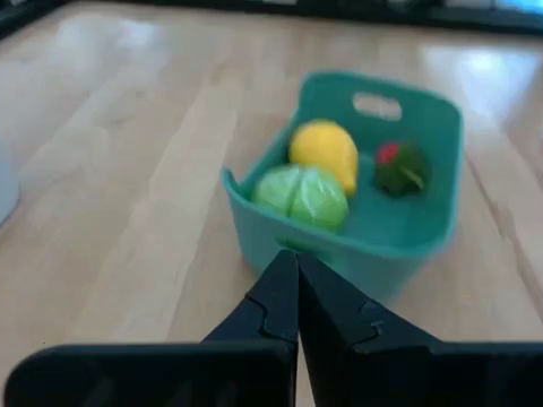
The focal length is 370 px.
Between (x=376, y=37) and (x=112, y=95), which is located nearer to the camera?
(x=112, y=95)

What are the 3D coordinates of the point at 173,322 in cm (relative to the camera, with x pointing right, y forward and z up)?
(-4.8, 17.7, -5.8)

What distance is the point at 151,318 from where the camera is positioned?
0.177m

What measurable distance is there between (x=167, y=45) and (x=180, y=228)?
302 mm

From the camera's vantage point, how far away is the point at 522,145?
1.024 feet

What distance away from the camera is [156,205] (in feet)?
0.774

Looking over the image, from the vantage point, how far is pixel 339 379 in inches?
2.59

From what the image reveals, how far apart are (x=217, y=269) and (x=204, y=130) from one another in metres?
0.143

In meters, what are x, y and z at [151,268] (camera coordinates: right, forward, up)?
(-0.066, 0.199, -0.036)

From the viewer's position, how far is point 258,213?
161mm

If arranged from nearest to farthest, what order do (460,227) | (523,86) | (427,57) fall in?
(460,227) < (523,86) < (427,57)

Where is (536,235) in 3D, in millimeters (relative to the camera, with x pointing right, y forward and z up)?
(169, 234, -21)

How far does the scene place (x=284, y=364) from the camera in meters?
0.035

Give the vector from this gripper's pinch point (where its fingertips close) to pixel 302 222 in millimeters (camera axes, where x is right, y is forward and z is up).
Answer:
(8, 80, 11)

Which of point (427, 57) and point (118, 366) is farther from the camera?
point (427, 57)

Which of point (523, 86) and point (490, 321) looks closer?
point (490, 321)

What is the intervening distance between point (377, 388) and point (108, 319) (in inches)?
6.30

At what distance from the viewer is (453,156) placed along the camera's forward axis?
0.679 feet

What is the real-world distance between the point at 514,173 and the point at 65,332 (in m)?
0.317

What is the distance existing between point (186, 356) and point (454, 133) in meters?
0.227

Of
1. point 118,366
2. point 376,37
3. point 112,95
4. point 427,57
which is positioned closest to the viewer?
point 118,366

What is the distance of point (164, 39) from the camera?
449 millimetres

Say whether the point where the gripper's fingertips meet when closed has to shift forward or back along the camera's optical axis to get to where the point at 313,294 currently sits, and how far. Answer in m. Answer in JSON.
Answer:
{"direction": "back", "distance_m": 0.030}

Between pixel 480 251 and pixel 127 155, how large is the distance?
0.816 feet

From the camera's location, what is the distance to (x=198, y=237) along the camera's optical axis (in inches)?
8.55

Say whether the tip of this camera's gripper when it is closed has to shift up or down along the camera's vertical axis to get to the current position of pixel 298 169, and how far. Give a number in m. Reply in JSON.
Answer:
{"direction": "up", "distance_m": 0.039}

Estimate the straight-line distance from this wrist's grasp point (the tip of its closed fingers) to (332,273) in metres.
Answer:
0.021
